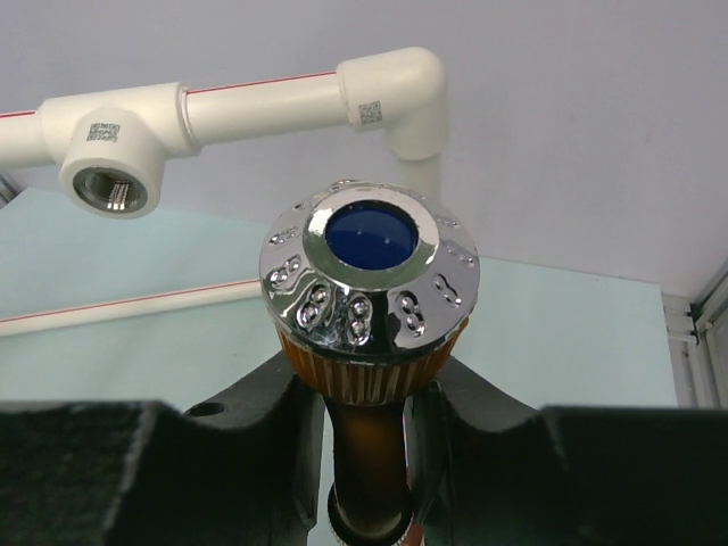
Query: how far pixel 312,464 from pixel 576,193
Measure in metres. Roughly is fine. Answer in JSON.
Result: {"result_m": 0.51}
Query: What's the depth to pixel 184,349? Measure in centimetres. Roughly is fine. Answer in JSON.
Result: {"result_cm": 58}
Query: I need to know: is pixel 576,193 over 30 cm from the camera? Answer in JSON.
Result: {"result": true}
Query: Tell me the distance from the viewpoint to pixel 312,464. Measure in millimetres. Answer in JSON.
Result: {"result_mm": 96}
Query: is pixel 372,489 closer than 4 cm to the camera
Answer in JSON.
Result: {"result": false}
